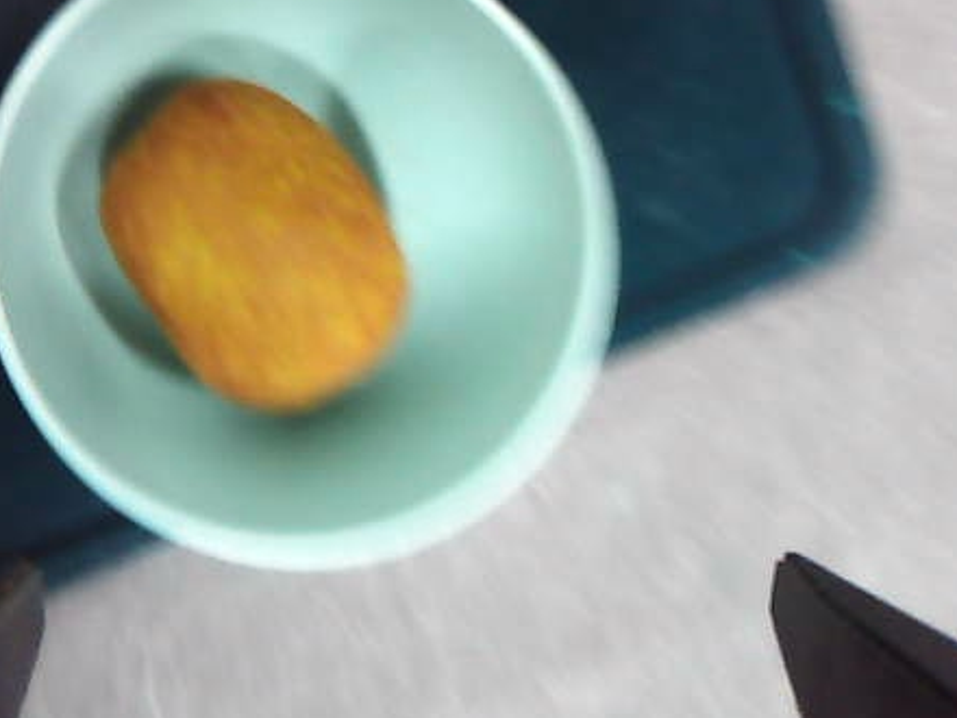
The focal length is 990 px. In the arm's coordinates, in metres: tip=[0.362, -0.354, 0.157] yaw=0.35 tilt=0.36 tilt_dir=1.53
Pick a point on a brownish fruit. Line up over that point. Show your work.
Brownish fruit: at (249, 229)
Where the gripper would land: (358, 476)
Error right in the picture: about -0.023 m
Error up in the picture: about 0.052 m
Picture right, in the arm's axes = (cos(yaw), sin(yaw)) = (cos(0.35), sin(0.35)) = (0.939, 0.343)
Picture up, in the arm's axes = (-sin(yaw), cos(yaw)) = (-0.343, 0.939)
Move = error right * picture right + error up * picture up = -0.023 * (0.939, 0.343) + 0.052 * (-0.343, 0.939) = (-0.039, 0.041) m
New position = tip + move = (0.362, -0.354) + (-0.039, 0.041) = (0.323, -0.313) m
Distance to move = sqrt((-0.039)^2 + 0.041^2) = 0.057 m
Lined up already (within 0.02 m)? 0.057 >= 0.02, so no
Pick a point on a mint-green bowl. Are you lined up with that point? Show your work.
Mint-green bowl: at (336, 16)
Where the gripper would land: (358, 476)
Error right in the picture: about -0.004 m
Error up in the picture: about 0.100 m
Picture right, in the arm's axes = (cos(yaw), sin(yaw)) = (cos(0.35), sin(0.35)) = (0.939, 0.343)
Picture up, in the arm's axes = (-sin(yaw), cos(yaw)) = (-0.343, 0.939)
Move = error right * picture right + error up * picture up = -0.004 * (0.939, 0.343) + 0.100 * (-0.343, 0.939) = (-0.038, 0.093) m
New position = tip + move = (0.362, -0.354) + (-0.038, 0.093) = (0.324, -0.261) m
Distance to move = sqrt((-0.038)^2 + 0.093^2) = 0.100 m
Lined up (within 0.02 m)? 0.100 >= 0.02, so no
